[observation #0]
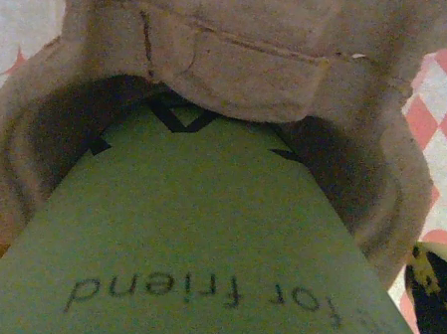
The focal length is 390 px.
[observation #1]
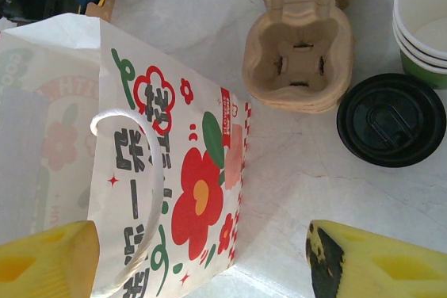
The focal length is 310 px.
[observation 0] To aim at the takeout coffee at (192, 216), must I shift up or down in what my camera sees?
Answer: up
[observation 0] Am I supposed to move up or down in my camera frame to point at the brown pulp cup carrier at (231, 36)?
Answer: up
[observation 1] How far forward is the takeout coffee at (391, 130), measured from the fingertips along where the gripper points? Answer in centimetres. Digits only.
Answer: 20.5
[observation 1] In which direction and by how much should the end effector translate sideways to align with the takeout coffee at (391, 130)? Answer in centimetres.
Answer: right by 19.1
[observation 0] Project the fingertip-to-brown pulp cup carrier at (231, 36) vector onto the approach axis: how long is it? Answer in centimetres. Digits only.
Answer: 2.5
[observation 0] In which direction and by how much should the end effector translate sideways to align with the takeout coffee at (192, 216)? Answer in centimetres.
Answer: left by 0.4
